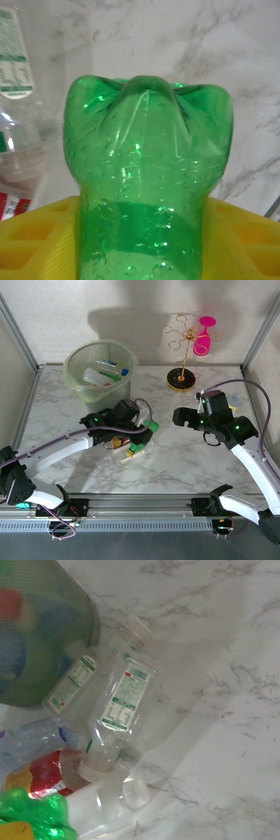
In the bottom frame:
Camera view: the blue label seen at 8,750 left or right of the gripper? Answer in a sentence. In the photo, the blue label seen at 8,750 is found to the left of the gripper.
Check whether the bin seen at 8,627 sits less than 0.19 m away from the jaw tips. no
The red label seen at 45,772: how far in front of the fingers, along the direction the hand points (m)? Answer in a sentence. The gripper's remaining advance to be level with the red label seen at 45,772 is 0.219 m.
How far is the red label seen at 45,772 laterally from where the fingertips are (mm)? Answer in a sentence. The side-to-side move that centers the gripper on the red label seen at 45,772 is 151 mm left.
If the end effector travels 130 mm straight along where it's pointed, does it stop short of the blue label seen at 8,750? yes
